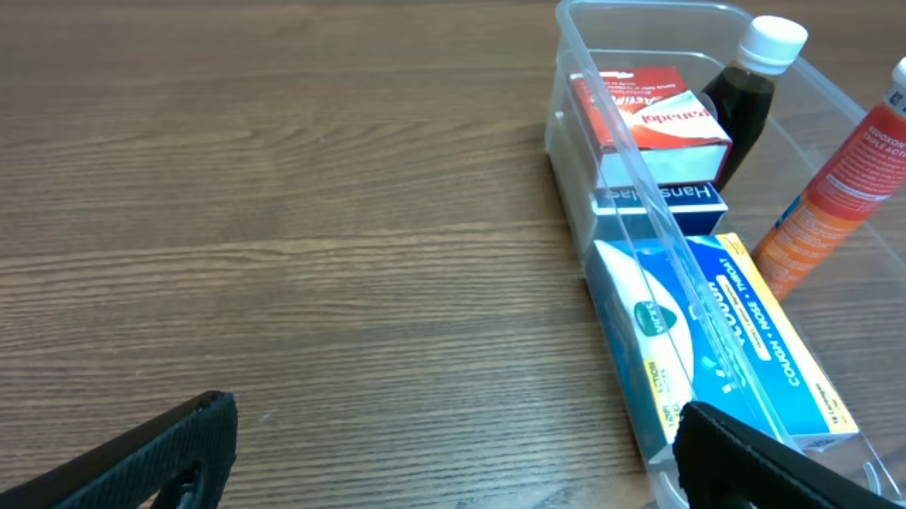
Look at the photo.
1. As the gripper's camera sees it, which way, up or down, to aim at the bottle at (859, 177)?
Up
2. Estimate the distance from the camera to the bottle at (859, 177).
About 19.7 cm
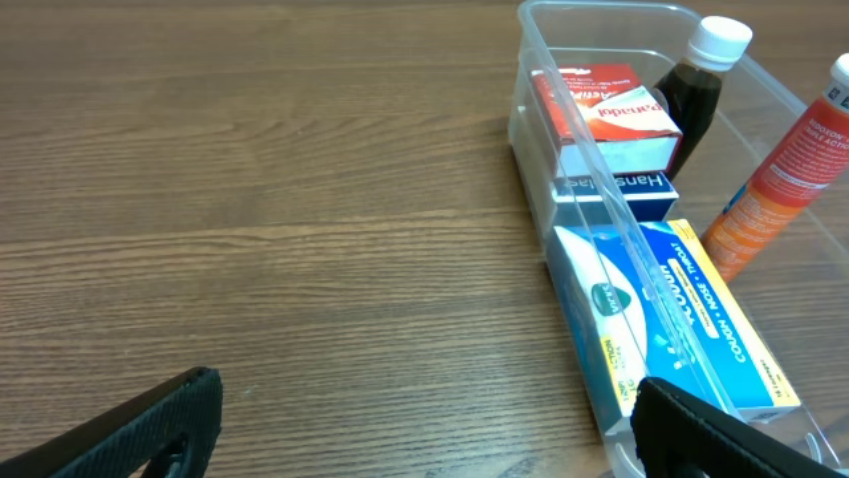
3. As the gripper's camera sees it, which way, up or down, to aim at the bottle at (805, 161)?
Up
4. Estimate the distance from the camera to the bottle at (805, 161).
About 19.5 cm
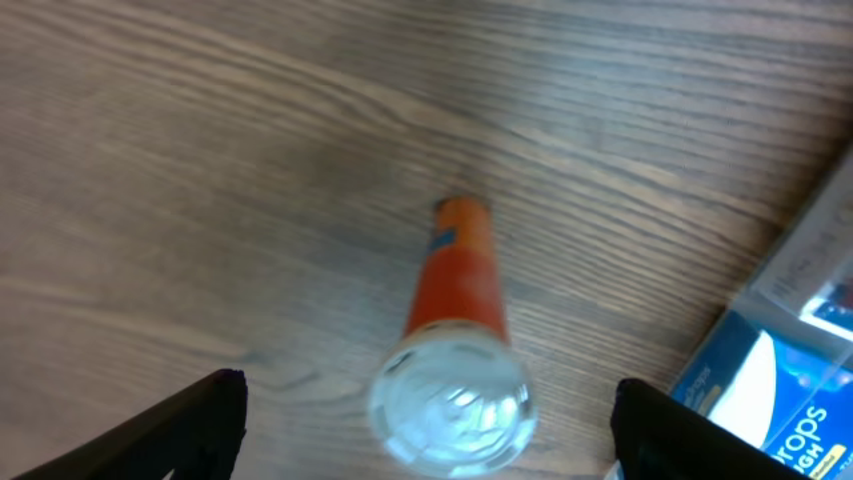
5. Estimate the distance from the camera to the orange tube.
About 12.4 cm
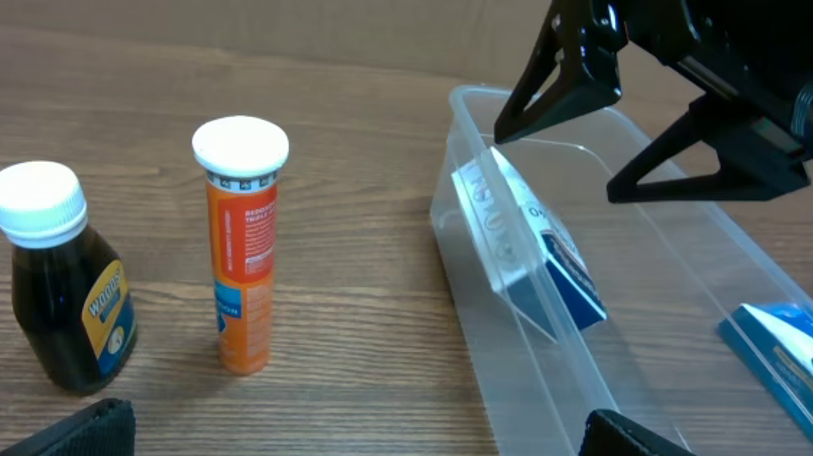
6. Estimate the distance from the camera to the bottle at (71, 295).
About 19.1 cm
